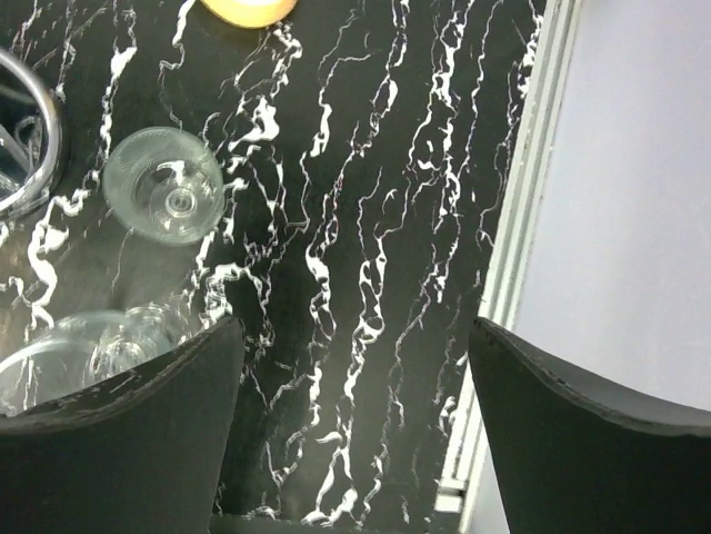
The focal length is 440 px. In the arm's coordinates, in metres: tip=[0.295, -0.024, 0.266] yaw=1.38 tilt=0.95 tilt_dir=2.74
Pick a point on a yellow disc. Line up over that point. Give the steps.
Yellow disc: at (246, 16)
Spot straight below the gripper: (281, 308)
Gap right in the image ≈ -0.034 m
Gap up in the image ≈ 0.254 m
Image right, in the arm's axes = (cos(yaw), sin(yaw)) = (cos(1.38), sin(1.38)) = (0.190, 0.982)
Image up, in the arm's axes = (-sin(yaw), cos(yaw)) = (-0.982, 0.190)
Move = gap right · image right + gap up · image up = -0.034 · (0.190, 0.982) + 0.254 · (-0.982, 0.190) = (-0.256, 0.015) m
Target = tip + move = (0.295, -0.024) + (-0.256, 0.015) = (0.039, -0.009) m
Length of the move = √((-0.256)² + 0.015²) = 0.256 m
Lined up before the move (within 0.02 m)? 0.256 ≥ 0.02, so no
